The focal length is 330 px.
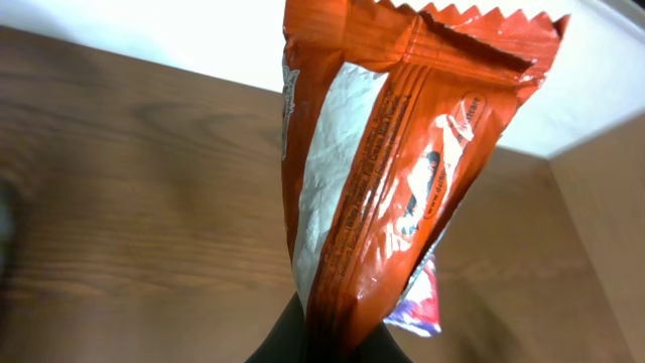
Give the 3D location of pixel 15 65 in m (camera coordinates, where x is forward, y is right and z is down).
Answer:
(0.421, -0.401, -0.152)

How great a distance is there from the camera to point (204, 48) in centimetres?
50.0

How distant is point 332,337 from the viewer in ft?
0.215

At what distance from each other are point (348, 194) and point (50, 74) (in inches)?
21.57

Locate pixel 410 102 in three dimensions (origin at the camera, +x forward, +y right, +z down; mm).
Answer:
(61, 16, -15)

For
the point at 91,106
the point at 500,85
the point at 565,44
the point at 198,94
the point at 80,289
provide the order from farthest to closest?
the point at 565,44, the point at 198,94, the point at 91,106, the point at 80,289, the point at 500,85

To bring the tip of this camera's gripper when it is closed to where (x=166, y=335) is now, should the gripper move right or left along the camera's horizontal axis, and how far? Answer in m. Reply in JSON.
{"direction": "left", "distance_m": 0.182}

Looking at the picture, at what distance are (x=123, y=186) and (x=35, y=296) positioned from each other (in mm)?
147

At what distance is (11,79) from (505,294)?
88.6 centimetres

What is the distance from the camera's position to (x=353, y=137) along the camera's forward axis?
0.063 m

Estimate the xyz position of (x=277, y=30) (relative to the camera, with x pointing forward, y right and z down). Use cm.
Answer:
(48.3, -7.0, -22.4)

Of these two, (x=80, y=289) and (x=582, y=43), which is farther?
(x=582, y=43)

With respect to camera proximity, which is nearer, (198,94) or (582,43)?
(198,94)

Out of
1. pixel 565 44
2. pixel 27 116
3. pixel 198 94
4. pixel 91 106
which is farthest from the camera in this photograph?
pixel 565 44

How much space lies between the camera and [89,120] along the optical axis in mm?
433

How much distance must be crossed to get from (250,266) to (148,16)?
36.7 cm

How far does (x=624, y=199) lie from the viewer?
2.723 feet

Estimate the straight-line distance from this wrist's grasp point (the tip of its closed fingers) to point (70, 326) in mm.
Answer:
381

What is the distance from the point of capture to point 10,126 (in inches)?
15.35

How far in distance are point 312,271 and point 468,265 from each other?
668 mm

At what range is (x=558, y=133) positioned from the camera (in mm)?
881

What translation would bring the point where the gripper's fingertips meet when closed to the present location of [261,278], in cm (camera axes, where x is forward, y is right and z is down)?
(35.7, -8.7, 10.0)

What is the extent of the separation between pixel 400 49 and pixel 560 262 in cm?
96.6

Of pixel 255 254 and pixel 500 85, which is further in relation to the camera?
pixel 255 254

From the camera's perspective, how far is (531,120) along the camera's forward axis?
80.5 cm

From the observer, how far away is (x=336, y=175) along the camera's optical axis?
6.4cm

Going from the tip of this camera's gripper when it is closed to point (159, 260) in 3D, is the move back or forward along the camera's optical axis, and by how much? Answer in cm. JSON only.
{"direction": "forward", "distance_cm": 30.9}
